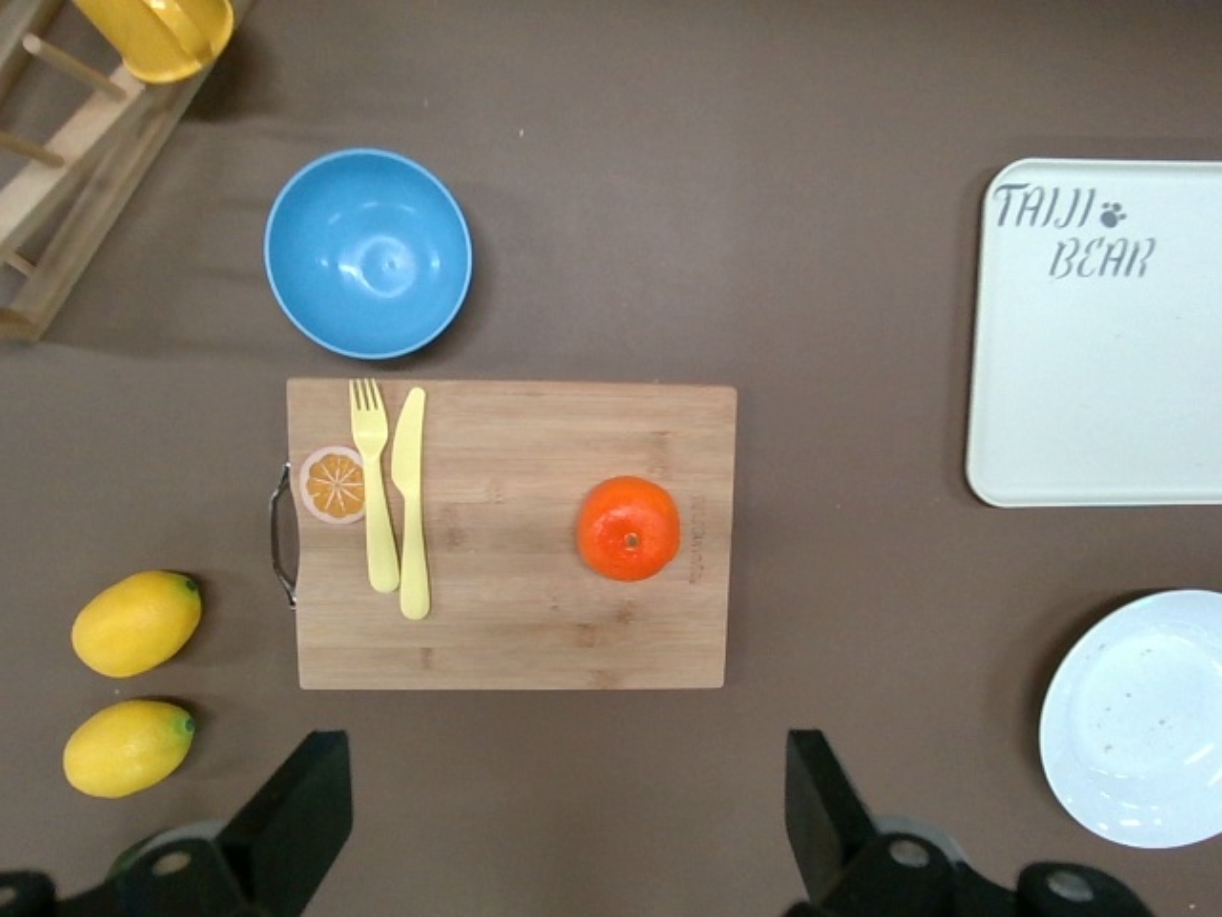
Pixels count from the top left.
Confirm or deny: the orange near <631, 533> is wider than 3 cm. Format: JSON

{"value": true}

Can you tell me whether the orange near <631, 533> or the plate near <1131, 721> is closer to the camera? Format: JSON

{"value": "orange"}

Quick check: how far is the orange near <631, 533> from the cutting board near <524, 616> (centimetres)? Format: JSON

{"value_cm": 12.2}

